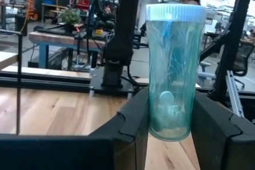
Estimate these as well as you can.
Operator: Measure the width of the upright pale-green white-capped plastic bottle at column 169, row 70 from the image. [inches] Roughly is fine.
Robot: Around 1 inch across.
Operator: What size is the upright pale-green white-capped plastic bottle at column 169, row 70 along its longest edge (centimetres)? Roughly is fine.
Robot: My estimate is 6 centimetres.
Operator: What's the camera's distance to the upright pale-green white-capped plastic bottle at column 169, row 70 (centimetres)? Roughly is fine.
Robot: The upright pale-green white-capped plastic bottle at column 169, row 70 sits about 9 centimetres away.
